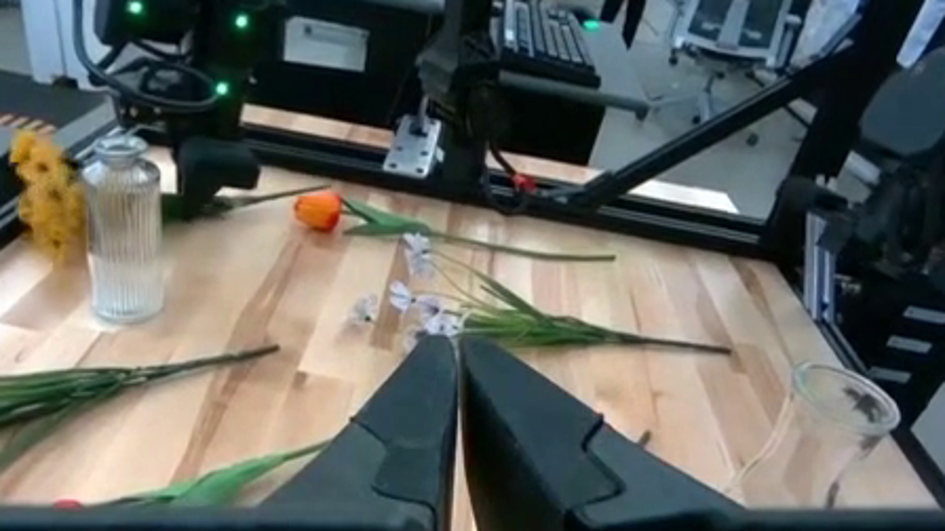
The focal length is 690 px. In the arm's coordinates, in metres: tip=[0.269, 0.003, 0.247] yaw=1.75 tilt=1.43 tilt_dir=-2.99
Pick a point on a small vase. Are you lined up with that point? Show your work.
Small vase: pixel (121, 175)
Spot straight below the gripper: below the image
Gap right in the image ≈ -0.177 m
Gap up in the image ≈ 0.339 m
Image right, in the arm's axes = (cos(yaw), sin(yaw)) = (cos(1.75), sin(1.75)) = (-0.178, 0.984)
Image up, in the arm's axes = (-sin(yaw), cos(yaw)) = (-0.984, -0.178)
Move = gap right × image right + gap up × image up = -0.177 × (-0.178, 0.984) + 0.339 × (-0.984, -0.178) = (-0.302, -0.235) m
Goal = tip + move = (0.269, 0.003) + (-0.302, -0.235) = (-0.033, -0.232) m
Length of the move = √((-0.302)² + (-0.235)²) = 0.383 m
Lined up (within 0.02 m)? 0.383 ≥ 0.02, so no
